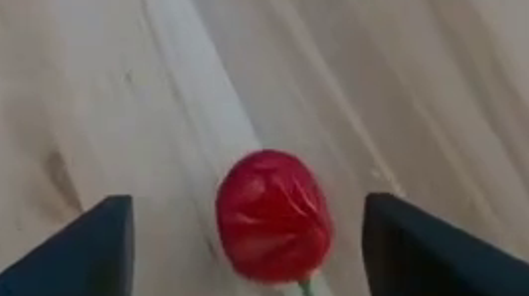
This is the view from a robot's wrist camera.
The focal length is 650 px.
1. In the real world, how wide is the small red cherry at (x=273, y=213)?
2.3cm, roughly.
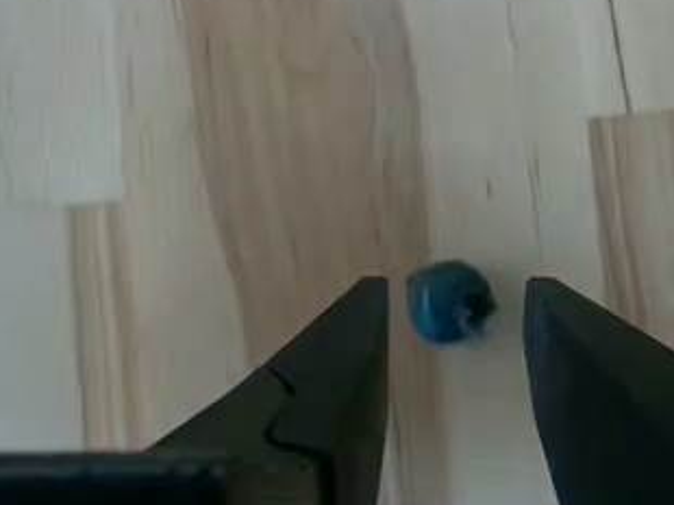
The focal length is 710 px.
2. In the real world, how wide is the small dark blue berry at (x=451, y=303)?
1.5cm, roughly.
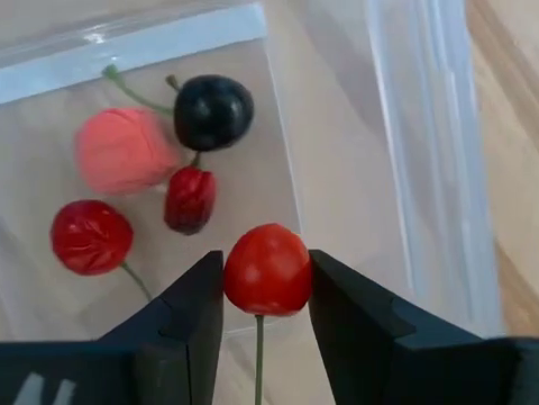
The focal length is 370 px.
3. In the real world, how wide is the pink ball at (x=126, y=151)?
2.8cm, roughly.
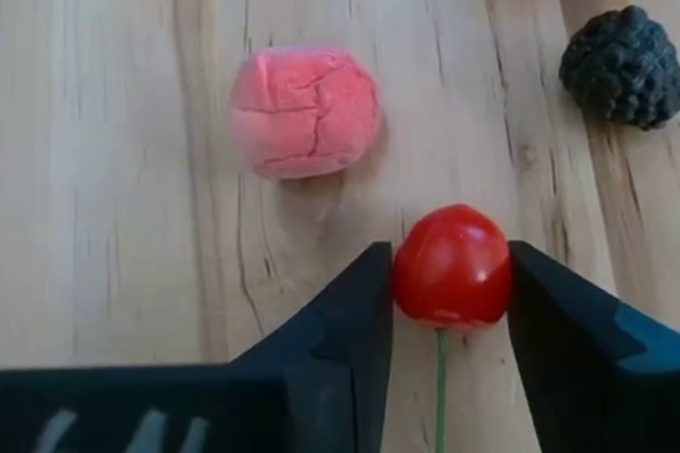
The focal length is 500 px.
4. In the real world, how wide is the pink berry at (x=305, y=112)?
3.1cm, roughly.
